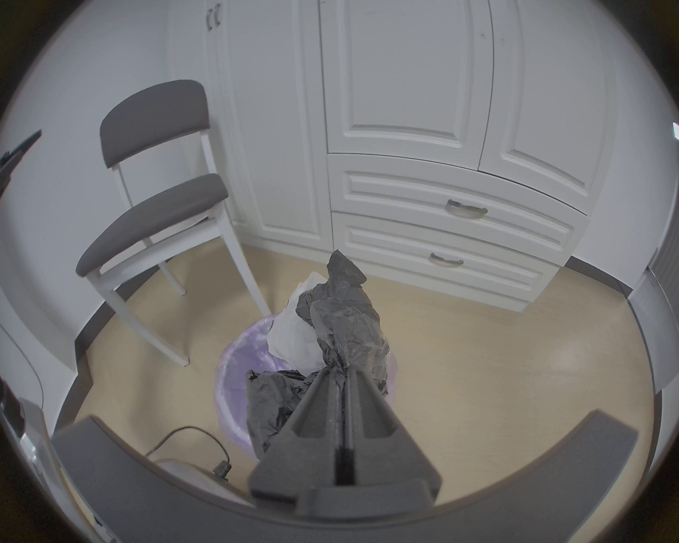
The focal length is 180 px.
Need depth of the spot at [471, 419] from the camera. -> 0.329 meters
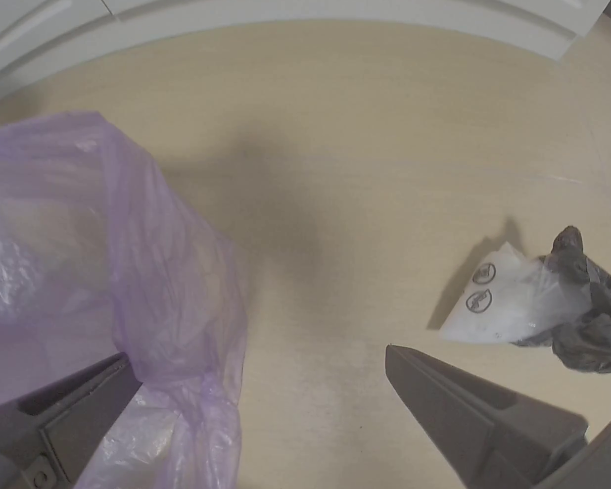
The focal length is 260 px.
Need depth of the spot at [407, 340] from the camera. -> 0.243 meters
